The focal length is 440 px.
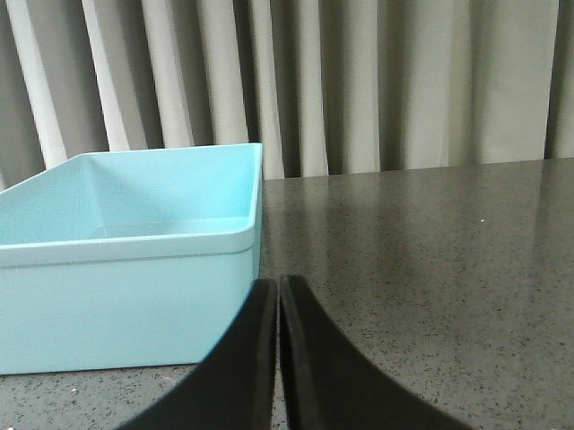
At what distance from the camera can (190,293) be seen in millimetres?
288

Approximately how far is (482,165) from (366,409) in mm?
789

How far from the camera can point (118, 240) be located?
0.28 metres

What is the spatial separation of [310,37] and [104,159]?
37.0 centimetres

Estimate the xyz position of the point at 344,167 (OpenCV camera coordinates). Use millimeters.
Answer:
(105, -50, 804)

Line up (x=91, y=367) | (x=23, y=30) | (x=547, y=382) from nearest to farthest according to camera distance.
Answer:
1. (x=547, y=382)
2. (x=91, y=367)
3. (x=23, y=30)

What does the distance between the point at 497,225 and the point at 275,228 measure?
0.26 m

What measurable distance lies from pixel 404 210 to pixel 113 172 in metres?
0.39

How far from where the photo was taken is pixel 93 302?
0.946ft

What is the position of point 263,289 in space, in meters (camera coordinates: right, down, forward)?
(-0.006, 0.023, 0.105)

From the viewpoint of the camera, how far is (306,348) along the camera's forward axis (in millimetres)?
79

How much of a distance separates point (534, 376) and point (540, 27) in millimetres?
628

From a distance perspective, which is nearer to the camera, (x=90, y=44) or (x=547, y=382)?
(x=547, y=382)

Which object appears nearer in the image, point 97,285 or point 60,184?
point 97,285

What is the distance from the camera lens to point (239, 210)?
597 mm

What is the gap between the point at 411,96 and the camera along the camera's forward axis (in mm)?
754

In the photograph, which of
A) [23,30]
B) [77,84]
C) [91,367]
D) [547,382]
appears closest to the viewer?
[547,382]

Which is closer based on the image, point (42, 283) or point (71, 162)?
point (42, 283)

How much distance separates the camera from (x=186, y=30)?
28.49 inches

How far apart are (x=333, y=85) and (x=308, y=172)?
0.518 feet

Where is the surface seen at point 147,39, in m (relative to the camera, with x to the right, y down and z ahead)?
(-0.227, -0.251, 0.716)

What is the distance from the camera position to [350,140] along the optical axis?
77.6 cm

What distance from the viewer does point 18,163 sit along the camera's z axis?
789mm
